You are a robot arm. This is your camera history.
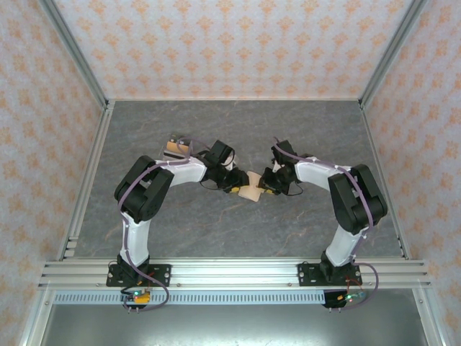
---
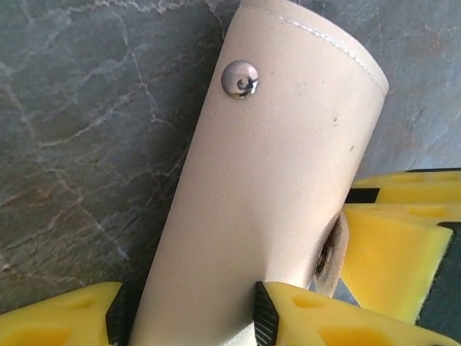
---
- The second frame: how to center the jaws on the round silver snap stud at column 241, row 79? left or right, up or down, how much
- Right: 0.4 in / up: 2.0 in.
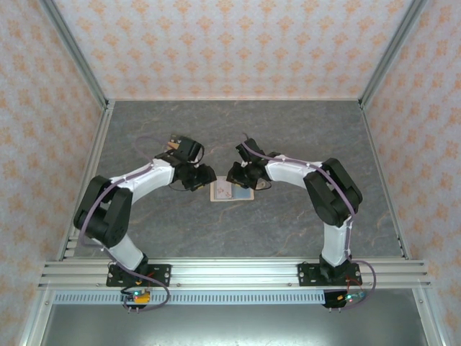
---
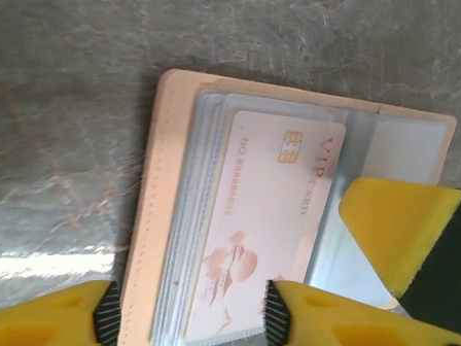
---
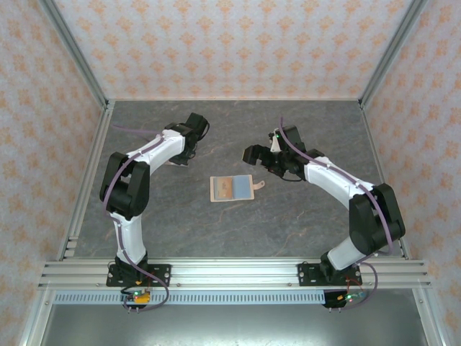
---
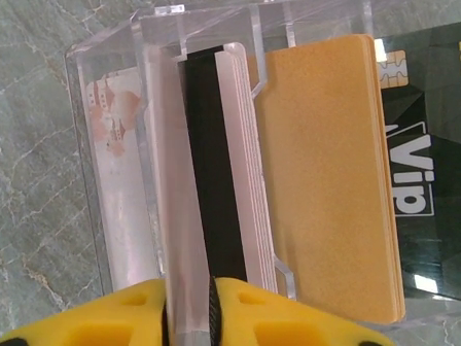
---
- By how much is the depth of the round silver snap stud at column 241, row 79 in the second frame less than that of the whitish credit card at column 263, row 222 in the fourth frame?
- 2.9 in.
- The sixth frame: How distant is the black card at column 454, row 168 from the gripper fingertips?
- Approximately 3.6 in.
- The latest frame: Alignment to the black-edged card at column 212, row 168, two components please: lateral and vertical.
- Right: 0.2 in / up: 0.7 in.
